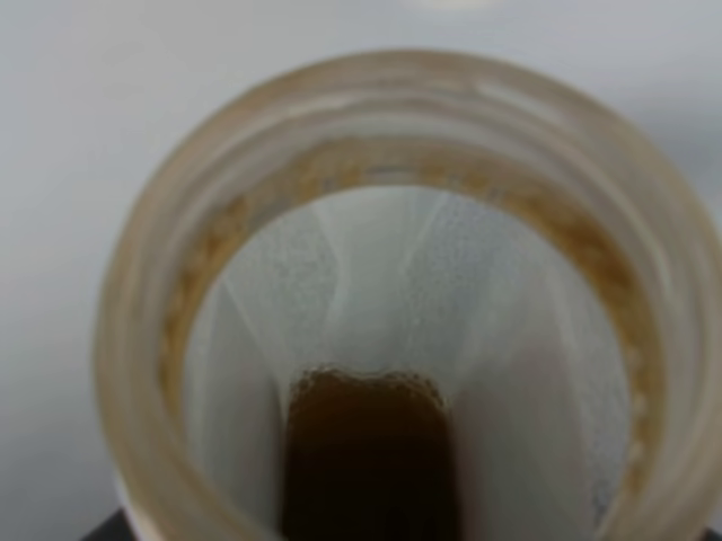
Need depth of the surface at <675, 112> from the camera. 21.7 centimetres
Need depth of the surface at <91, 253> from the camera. 22.6 centimetres
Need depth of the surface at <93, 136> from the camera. 25.1 centimetres
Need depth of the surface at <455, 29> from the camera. 24.9 centimetres
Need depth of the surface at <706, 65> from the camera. 22.4 centimetres
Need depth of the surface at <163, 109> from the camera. 25.2 centimetres
